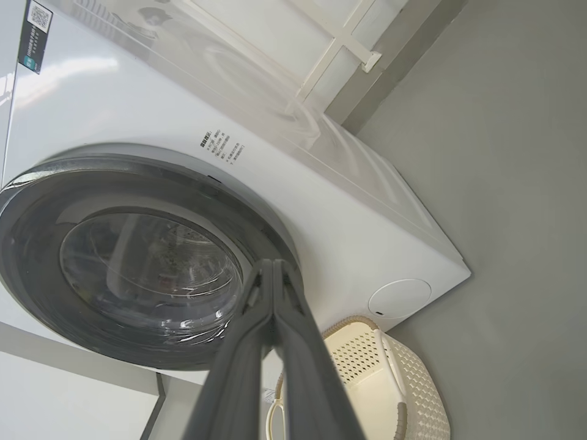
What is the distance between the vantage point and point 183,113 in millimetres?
311

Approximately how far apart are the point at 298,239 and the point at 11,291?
0.440m

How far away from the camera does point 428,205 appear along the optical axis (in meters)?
0.664

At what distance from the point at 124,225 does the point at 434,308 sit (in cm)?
52.6

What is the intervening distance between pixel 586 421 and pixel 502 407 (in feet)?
0.293

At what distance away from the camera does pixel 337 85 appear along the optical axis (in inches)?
41.70

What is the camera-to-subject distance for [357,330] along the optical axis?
1.736ft

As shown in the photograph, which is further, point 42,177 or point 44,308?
point 44,308

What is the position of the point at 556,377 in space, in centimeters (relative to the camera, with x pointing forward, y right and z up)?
(37.2, 31.3, -18.8)

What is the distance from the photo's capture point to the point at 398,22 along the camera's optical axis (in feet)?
3.269

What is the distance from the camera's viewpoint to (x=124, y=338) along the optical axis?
1.741 feet

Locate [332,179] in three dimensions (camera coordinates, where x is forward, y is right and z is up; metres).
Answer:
(0.378, 0.047, 0.049)

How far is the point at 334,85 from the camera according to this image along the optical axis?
1.057 m

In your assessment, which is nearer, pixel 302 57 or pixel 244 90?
pixel 244 90

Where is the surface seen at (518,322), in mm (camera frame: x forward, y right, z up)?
(435, 308, -142)

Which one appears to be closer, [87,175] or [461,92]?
[87,175]

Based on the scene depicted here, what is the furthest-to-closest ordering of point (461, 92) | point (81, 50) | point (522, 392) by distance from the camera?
point (461, 92)
point (522, 392)
point (81, 50)

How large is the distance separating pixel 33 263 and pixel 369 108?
97.0cm

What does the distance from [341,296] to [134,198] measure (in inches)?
13.94

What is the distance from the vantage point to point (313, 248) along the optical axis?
44.0cm

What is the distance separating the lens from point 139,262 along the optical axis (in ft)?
1.520

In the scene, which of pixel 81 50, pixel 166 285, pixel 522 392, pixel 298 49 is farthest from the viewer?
pixel 298 49

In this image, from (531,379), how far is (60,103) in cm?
64.4
